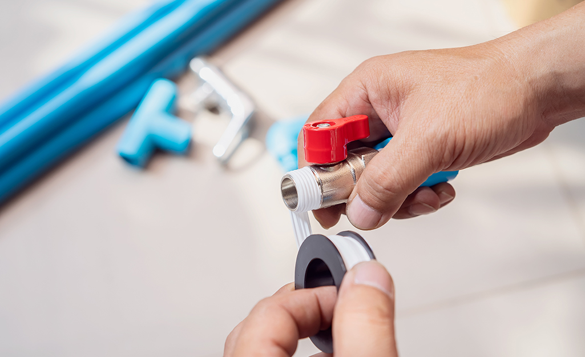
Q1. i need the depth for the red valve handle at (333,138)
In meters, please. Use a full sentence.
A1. The distance between the lens and the red valve handle at (333,138) is 0.28 meters.

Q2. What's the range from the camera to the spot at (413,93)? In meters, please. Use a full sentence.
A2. The spot at (413,93) appears at a camera distance of 0.29 meters.

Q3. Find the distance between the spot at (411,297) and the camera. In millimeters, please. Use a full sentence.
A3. Relative to the camera, the spot at (411,297) sits at a depth of 392 millimeters.

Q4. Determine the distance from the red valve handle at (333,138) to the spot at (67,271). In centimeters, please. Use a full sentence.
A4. distance from the red valve handle at (333,138) to the spot at (67,271) is roughly 25 centimeters

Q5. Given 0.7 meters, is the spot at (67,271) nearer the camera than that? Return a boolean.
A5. True

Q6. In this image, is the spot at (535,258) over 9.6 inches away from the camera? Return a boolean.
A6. True

